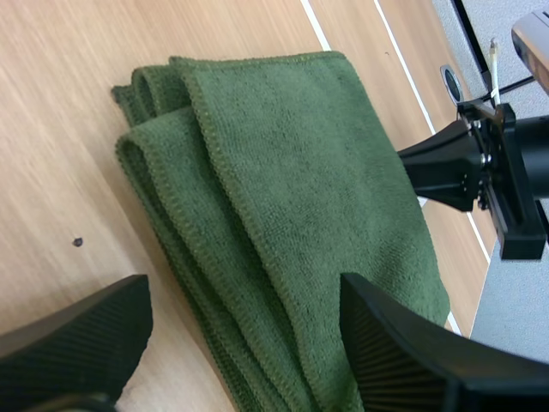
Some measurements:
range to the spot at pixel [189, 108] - 0.135 meters.
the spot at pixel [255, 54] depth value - 0.208 meters.
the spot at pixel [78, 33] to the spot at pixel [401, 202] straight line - 0.199 meters.
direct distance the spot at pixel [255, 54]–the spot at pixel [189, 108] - 0.094 meters.
